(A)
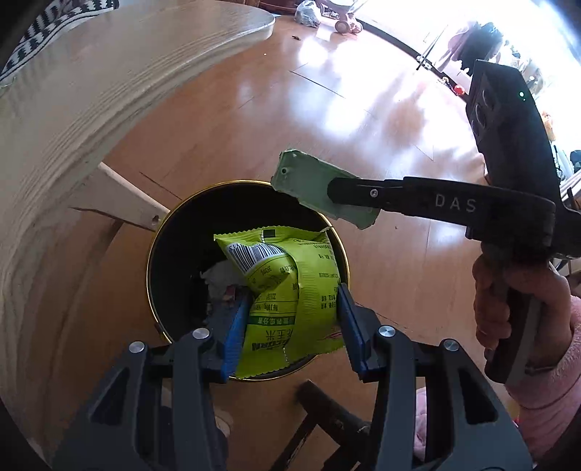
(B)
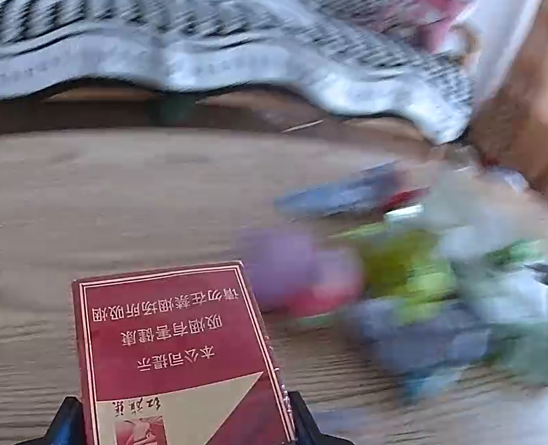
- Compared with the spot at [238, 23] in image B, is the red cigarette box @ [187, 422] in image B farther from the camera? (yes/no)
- No
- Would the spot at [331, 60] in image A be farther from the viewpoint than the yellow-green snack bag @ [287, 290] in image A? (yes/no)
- Yes
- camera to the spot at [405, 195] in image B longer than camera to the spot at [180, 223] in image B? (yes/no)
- Yes
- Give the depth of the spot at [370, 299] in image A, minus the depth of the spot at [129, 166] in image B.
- 20.5cm
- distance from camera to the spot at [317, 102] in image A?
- 81.8cm
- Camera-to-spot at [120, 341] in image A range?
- 34.7cm
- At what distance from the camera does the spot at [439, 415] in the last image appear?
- 23.3cm
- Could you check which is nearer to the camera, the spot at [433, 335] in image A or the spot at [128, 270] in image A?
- The spot at [128, 270] in image A
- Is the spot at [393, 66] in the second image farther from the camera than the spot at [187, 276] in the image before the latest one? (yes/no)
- Yes
